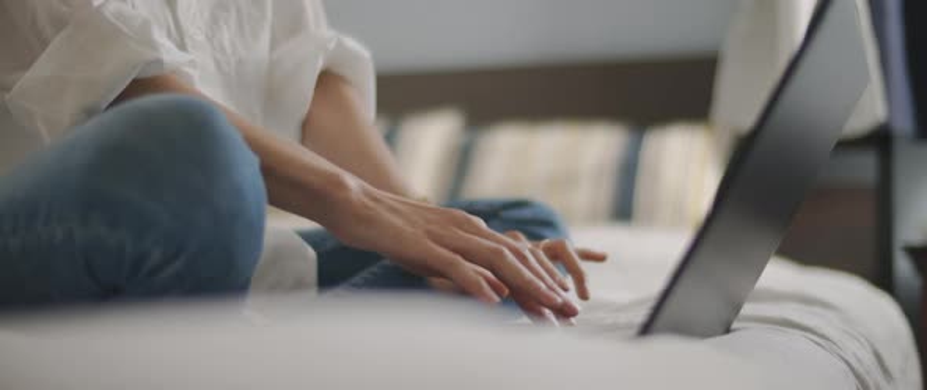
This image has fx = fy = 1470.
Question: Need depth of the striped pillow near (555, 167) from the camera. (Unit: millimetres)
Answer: about 3721 mm

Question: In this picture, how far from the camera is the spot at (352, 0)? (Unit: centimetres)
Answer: about 420.7 cm

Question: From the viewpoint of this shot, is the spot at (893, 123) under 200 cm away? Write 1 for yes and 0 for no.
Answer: 0

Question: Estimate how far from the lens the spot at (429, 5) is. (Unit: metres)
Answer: about 4.343 m

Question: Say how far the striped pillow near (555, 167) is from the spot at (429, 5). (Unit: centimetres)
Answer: about 86.0 cm

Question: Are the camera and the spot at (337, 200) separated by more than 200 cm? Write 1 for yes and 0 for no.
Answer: 0

